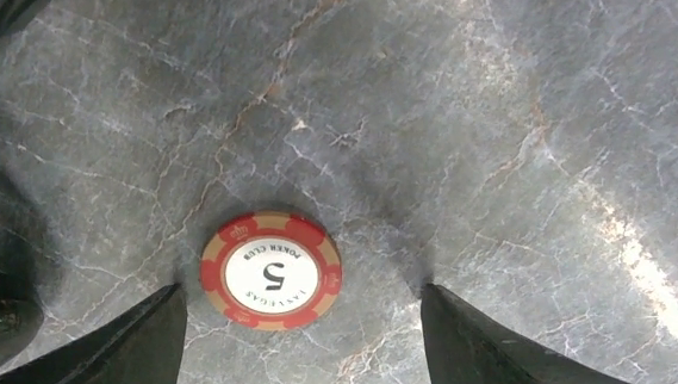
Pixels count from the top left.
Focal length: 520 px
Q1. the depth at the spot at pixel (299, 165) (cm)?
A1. About 13 cm

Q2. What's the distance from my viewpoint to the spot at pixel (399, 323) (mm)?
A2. About 157 mm

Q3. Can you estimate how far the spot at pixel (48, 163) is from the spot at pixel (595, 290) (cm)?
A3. About 16 cm

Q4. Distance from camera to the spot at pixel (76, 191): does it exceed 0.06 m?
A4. Yes

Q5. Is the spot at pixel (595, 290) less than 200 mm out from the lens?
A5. Yes

